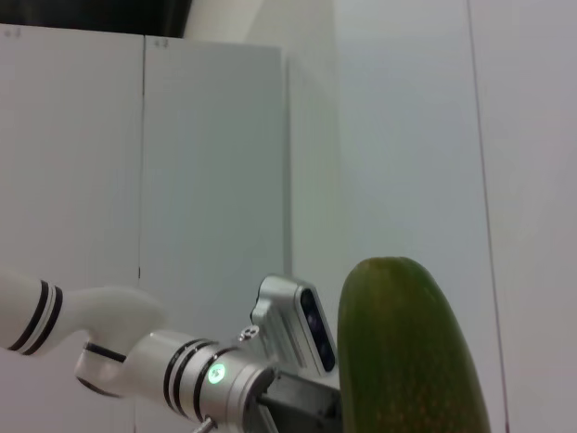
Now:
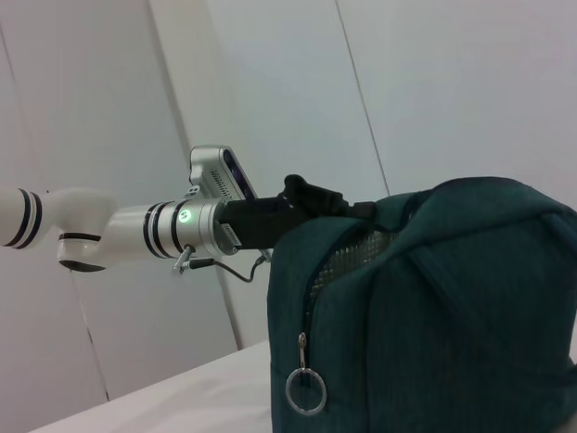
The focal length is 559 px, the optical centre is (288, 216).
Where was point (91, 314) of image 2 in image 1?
[140, 421]
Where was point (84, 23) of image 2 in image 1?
[218, 121]
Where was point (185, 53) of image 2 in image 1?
[305, 167]
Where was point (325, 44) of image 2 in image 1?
[457, 192]
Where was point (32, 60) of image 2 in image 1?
[160, 147]
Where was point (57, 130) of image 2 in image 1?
[164, 218]
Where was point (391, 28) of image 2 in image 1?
[549, 193]
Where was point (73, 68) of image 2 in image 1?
[196, 161]
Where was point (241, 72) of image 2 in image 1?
[356, 201]
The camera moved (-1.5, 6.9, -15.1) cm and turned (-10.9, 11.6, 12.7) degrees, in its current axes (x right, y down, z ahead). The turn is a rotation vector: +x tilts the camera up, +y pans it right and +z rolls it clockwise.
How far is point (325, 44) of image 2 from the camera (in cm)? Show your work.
Same point in image 1: (457, 192)
Lens distortion: small
Corrected for the turn = (457, 192) rotated by (10.9, -11.6, -12.7) degrees = (322, 62)
Parallax in y = 62 - 44 = 18 px
Pixels from centre = 62 - 216 = -154 px
Depth = (focal length · move down - pixels from centre · move ahead) / parallax = (559 · 6.9 - (-154) · (-15.1)) / 18 = (3857.1 - 2325.4) / 18 = 1531.7 / 18 = 85.1 cm
